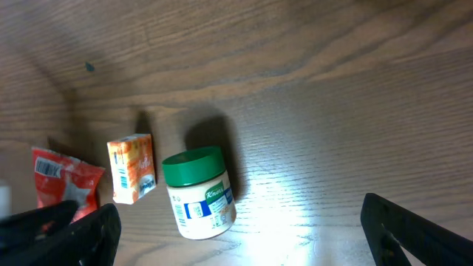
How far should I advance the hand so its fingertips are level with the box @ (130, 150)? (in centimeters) Roughly 16.9 cm ahead of the tips.
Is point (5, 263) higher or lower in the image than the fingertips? In the image, point (5, 263) appears lower than the fingertips.
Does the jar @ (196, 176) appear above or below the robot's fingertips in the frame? The jar @ (196, 176) appears above the robot's fingertips in the frame.
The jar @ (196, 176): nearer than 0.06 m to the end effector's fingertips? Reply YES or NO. NO
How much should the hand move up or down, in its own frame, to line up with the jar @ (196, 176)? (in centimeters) The up/down move of the end effector in its own frame that lines it up with the jar @ (196, 176) is 6.3 cm down.
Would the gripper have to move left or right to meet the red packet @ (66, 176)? For the red packet @ (66, 176), it's left.
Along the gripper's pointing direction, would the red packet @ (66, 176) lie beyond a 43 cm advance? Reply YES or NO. NO
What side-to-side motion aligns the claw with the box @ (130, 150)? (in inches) Something like 4.7 in to the left.
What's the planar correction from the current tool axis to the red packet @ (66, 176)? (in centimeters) Go 23.9 cm to the left and 12.7 cm down.
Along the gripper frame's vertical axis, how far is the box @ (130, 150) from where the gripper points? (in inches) The gripper's vertical error to the box @ (130, 150), expressed in its own frame, is 2.4 in down.
